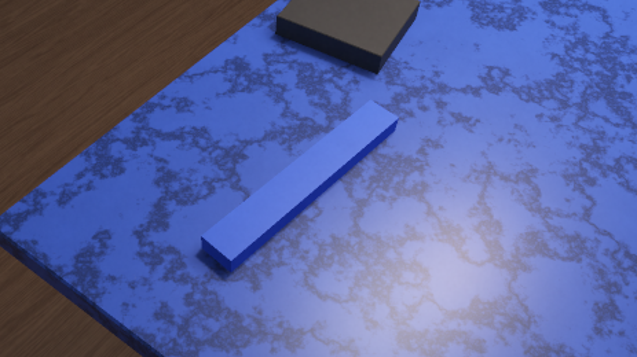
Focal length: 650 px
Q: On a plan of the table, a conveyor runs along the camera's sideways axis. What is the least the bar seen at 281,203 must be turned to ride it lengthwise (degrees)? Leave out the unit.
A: 50
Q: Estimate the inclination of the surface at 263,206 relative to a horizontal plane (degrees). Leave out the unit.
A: 0
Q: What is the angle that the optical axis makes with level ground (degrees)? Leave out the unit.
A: 50
